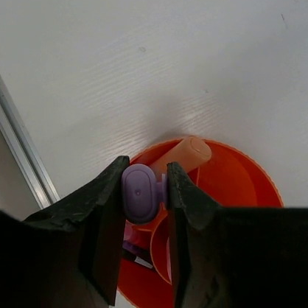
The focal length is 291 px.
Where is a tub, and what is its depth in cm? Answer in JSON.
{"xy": [247, 176], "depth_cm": 25.1}
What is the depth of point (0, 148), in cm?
35.0
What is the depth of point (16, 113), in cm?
33.4
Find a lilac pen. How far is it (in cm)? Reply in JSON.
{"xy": [142, 193], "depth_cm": 12.3}
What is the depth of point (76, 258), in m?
0.061
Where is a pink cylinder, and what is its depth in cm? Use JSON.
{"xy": [181, 155], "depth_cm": 20.3}
